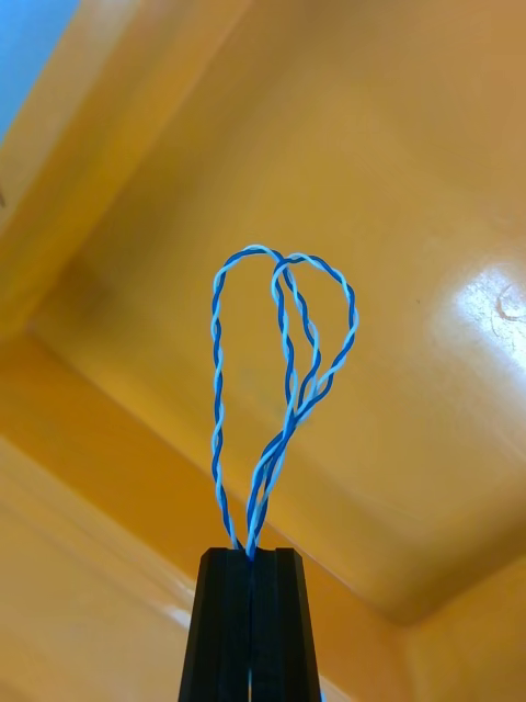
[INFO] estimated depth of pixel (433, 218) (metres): 0.196
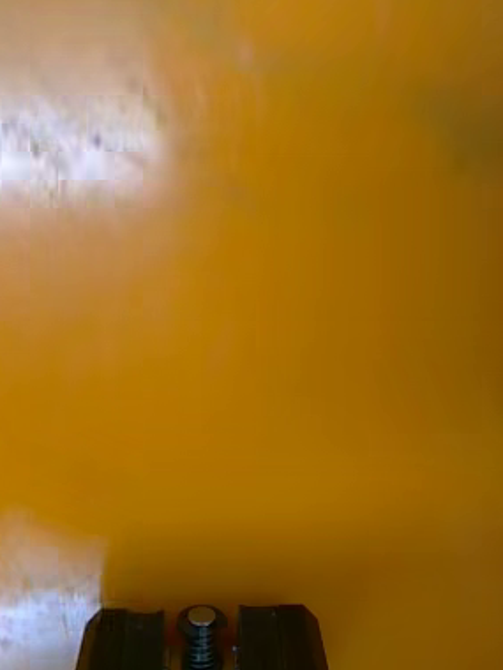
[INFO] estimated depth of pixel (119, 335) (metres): 0.090
